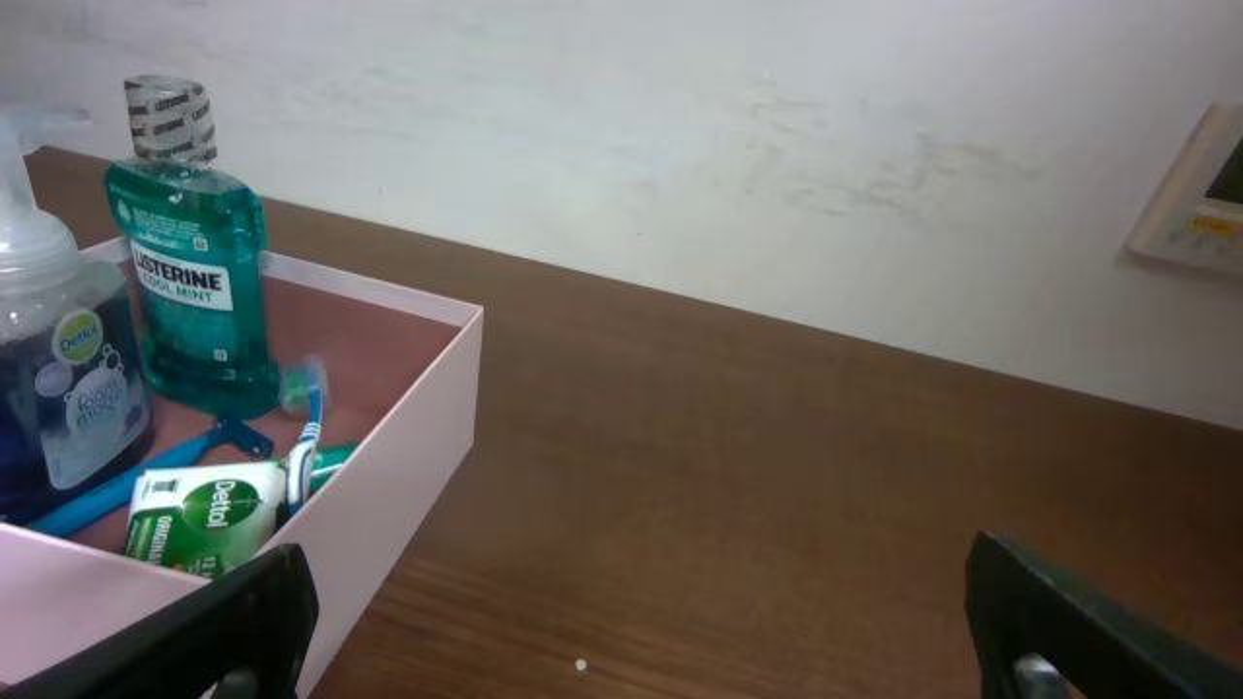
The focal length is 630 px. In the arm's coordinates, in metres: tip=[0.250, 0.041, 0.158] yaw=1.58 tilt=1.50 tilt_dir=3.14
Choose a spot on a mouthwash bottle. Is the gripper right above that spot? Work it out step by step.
Mouthwash bottle: at (187, 212)
Where the gripper would land: below the picture
Error right in the picture ≈ -0.196 m
Error up in the picture ≈ 0.218 m
Picture right, in the arm's axes = (cos(yaw), sin(yaw)) = (cos(1.58), sin(1.58)) = (-0.009, 1.000)
Picture up, in the arm's axes = (-sin(yaw), cos(yaw)) = (-1.000, -0.009)
Move = error right · picture right + error up · picture up = -0.196 · (-0.009, 1.000) + 0.218 · (-1.000, -0.009) = (-0.216, -0.198) m
New position = tip + move = (0.250, 0.041) + (-0.216, -0.198) = (0.034, -0.157) m
Length of the move = √((-0.216)² + (-0.198)²) = 0.293 m
Lined up (within 0.02 m)? 0.293 ≥ 0.02, so no
